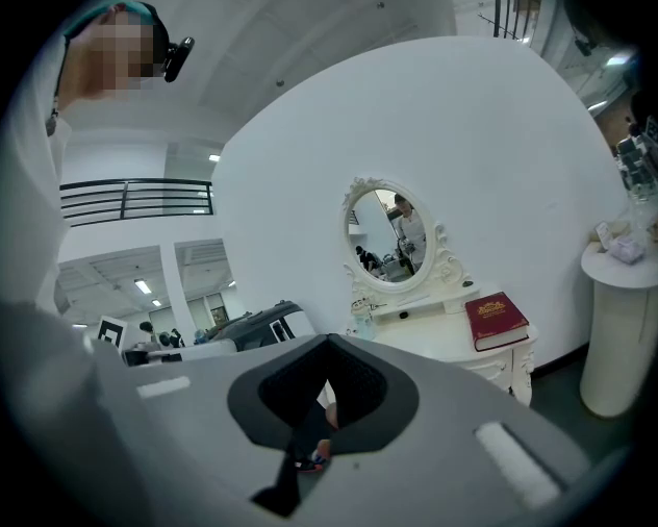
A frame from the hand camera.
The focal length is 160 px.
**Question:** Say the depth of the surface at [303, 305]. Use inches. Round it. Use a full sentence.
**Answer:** As far as I can tell, the surface at [303, 305] is 51 inches from the camera.

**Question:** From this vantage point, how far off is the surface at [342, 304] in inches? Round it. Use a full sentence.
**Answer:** The camera's distance to the surface at [342, 304] comes out to 42 inches.

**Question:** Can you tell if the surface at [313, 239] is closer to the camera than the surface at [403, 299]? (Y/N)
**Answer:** N

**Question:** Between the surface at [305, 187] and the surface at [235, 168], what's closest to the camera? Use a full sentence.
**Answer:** Between the surface at [305, 187] and the surface at [235, 168], the one closer to the camera is the surface at [305, 187].

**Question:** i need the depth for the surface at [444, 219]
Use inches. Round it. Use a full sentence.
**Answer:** From the viewpoint of this photo, the surface at [444, 219] is 26 inches away.

